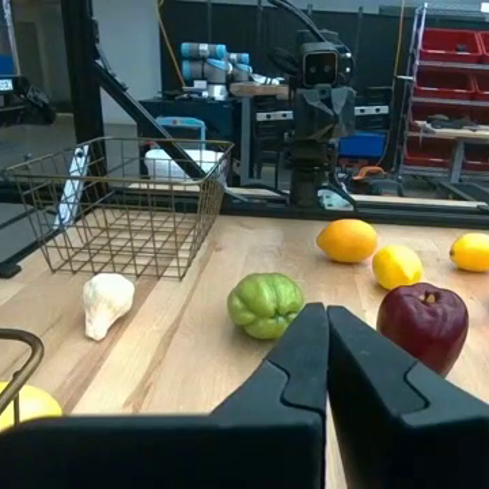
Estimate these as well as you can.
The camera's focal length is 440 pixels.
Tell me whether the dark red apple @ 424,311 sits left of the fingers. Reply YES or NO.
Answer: NO
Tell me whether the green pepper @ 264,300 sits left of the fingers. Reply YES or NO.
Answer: YES
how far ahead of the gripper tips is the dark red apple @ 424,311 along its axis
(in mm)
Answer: 197 millimetres
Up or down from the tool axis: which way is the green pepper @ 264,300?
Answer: down
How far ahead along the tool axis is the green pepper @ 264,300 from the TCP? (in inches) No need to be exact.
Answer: 10 inches
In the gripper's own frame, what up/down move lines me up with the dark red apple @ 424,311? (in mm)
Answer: down by 106 millimetres
